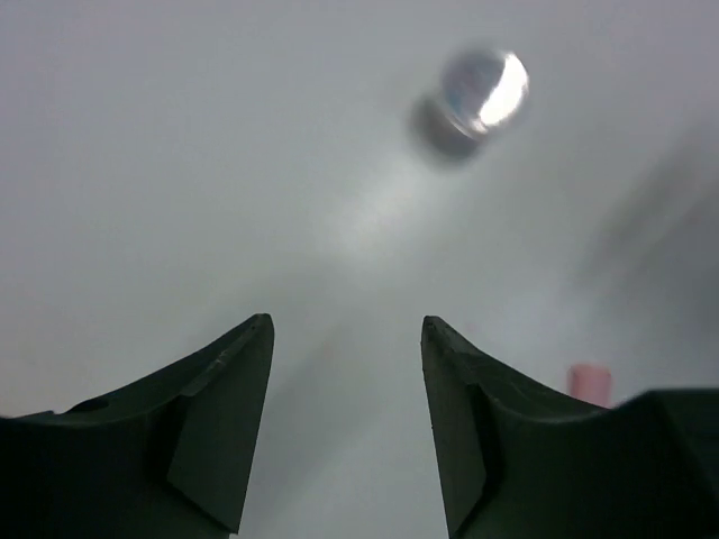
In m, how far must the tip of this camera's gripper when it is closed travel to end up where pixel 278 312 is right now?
0.18

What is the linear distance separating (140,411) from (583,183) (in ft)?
1.15

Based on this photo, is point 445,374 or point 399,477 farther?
point 399,477

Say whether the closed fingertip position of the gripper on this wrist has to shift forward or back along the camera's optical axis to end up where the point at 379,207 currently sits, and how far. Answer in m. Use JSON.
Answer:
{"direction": "forward", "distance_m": 0.177}

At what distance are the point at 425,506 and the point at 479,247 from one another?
0.657 ft

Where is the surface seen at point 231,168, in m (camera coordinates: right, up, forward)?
(-0.094, 0.074, 0.319)

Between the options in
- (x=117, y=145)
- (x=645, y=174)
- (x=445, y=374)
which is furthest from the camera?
(x=645, y=174)

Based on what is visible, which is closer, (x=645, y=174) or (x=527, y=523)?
(x=527, y=523)

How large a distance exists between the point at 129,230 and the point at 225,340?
0.24m

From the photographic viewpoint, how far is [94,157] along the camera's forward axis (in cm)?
31.3

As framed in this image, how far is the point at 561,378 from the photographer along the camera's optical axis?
13.24 inches

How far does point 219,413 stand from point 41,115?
0.32 m

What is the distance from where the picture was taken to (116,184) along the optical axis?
1.031ft

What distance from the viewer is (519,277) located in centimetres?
33.4

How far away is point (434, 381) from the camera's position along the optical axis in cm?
12.4

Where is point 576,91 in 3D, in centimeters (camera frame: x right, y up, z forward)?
(16.6, 13.8, 33.6)

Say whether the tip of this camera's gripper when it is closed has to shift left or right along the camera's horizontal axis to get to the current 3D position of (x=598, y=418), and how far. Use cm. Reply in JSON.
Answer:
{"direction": "right", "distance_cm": 2.9}

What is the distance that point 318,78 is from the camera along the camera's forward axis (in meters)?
0.32

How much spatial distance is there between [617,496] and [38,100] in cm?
39.8

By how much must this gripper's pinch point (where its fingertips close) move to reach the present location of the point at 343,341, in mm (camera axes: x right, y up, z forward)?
(-7, -35, 176)

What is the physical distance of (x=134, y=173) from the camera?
12.41 inches

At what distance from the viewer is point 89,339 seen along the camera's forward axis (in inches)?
12.33

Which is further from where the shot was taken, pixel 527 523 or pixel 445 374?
pixel 445 374

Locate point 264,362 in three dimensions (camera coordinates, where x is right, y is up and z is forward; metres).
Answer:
(-0.031, -0.029, 0.142)

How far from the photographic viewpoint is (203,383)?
0.09 meters

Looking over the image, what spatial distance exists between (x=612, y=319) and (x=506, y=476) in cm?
32.4

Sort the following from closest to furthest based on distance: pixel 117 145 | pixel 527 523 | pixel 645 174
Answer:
1. pixel 527 523
2. pixel 117 145
3. pixel 645 174
